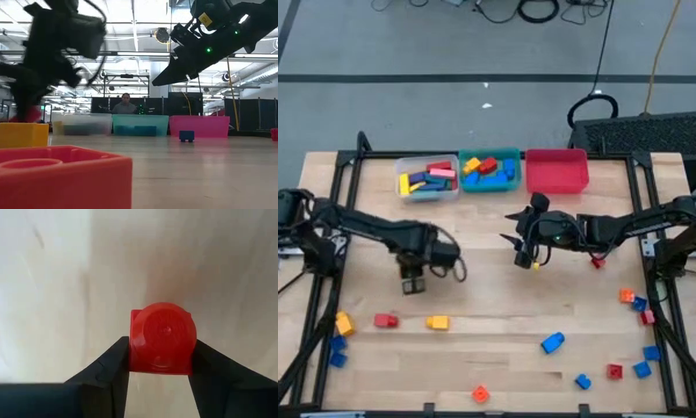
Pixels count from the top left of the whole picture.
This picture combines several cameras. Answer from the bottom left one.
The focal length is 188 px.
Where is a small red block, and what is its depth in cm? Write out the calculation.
Position in the image: (160, 339)
Opposite edges: (161, 374), (164, 303)
Apparent size = √((164 - 161)² + (374 - 303)²) = 71 px
Real size ≈ 3.1 cm
Depth = focal length × real size / apparent size = 188 × 3.1 / 71 = 8.2 cm
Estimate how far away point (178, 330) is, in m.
0.08
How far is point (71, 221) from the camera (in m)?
0.12
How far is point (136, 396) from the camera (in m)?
0.20
